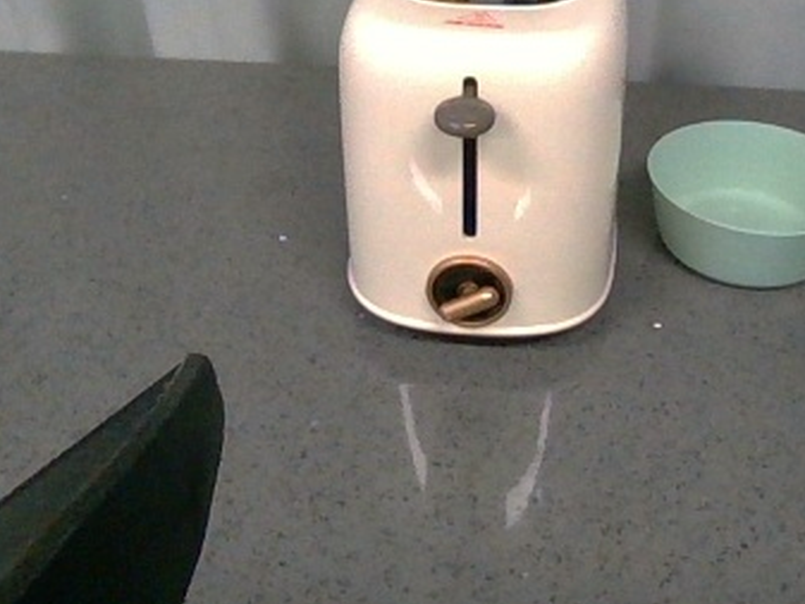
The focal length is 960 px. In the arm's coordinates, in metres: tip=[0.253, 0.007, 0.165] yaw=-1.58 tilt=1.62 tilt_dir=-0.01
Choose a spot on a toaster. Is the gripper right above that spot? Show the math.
Toaster: at (481, 144)
Going straight down, the gripper lands: below the picture
Offset right in the picture ≈ -0.017 m
Offset up in the picture ≈ 0.280 m
Picture right, in the arm's axes = (cos(yaw), sin(yaw)) = (cos(-1.58), sin(-1.58)) = (-0.009, -1.000)
Picture up, in the arm's axes = (-sin(yaw), cos(yaw)) = (1.000, -0.009)
Move = offset right * picture right + offset up * picture up = -0.017 * (-0.009, -1.000) + 0.280 * (1.000, -0.009) = (0.280, 0.014) m
Goal = tip + move = (0.253, 0.007) + (0.280, 0.014) = (0.533, 0.021) m
Distance to move = sqrt(0.280^2 + 0.014^2) = 0.280 m
Lined up (within 0.02 m)? 0.280 >= 0.02, so no
